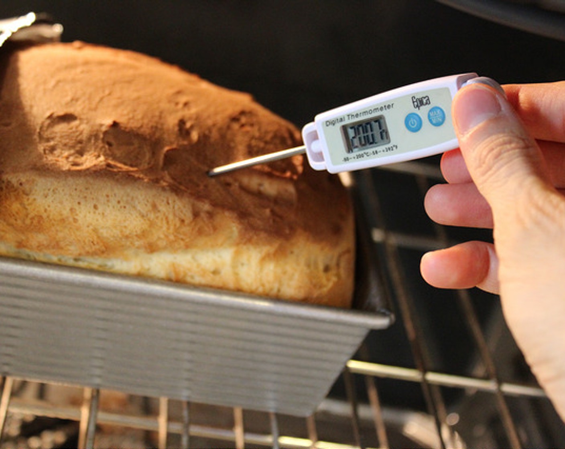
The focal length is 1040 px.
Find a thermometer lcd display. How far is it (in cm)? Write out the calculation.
Position in the image: (366, 134)
Endpoints: (344, 139), (387, 128)
Size in pixels = √((387 − 344)² + (139 − 128)²) = 44 px
Real size ≈ 1.8 cm
Depth = focal length × real size ÷ size in pixels = 1040 × 1.8 ÷ 44 = 42.5 cm
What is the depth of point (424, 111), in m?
0.41
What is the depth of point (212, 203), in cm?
46.7
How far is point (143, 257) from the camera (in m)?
0.46
